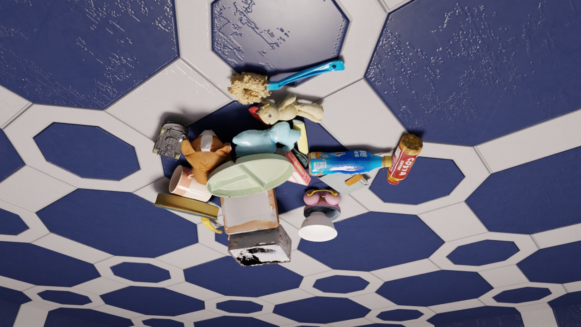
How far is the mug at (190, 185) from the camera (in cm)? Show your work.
Edges: (169, 182), (211, 194)
Actual size across the line of sight ≈ 12.5 cm
Apparent size = √((211 - 169)² + (194 - 182)²) = 44 px
Focal length ≈ 420 px
Distance from the camera = focal length · actual size / apparent size = 420 · 12.5 / 44 = 119.3 cm
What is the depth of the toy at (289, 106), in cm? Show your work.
Edges: (256, 112), (323, 109)
Actual size across the line of sight ≈ 15.4 cm
Apparent size = √((323 - 256)² + (112 - 109)²) = 67 px
Distance from the camera = focal length · actual size / apparent size = 420 · 15.4 / 67 = 96.5 cm
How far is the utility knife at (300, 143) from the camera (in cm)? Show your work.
Edges: (298, 119), (305, 167)
Actual size across the line of sight ≈ 12.5 cm
Apparent size = √((305 - 298)² + (167 - 119)²) = 49 px
Distance from the camera = focal length · actual size / apparent size = 420 · 12.5 / 49 = 107.1 cm
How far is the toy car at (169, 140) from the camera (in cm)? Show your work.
Edges: (177, 123), (164, 156)
Actual size across the line of sight ≈ 9.1 cm
Apparent size = √((177 - 164)² + (156 - 123)²) = 35 px
Distance from the camera = focal length · actual size / apparent size = 420 · 9.1 / 35 = 109.2 cm
